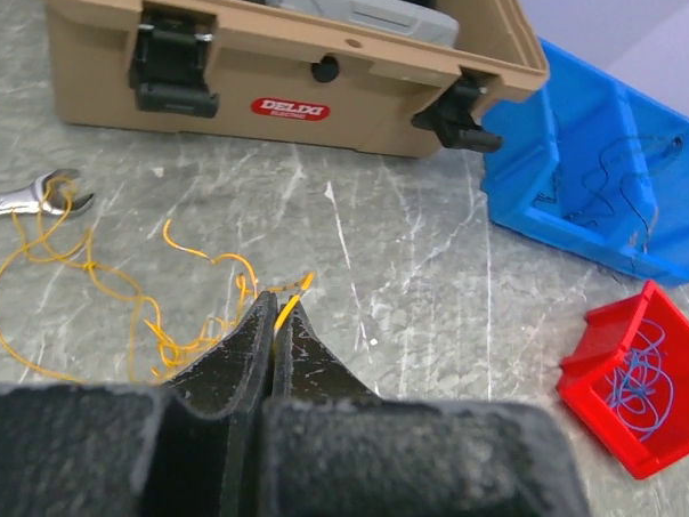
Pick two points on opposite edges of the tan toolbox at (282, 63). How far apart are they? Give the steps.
True size ≈ 43.6 cm
Edge pixels: (51, 63), (546, 63)
Apparent size = 546 - 51 = 495 px
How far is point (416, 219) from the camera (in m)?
0.56
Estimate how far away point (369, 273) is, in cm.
50.6
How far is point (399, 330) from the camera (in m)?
0.49
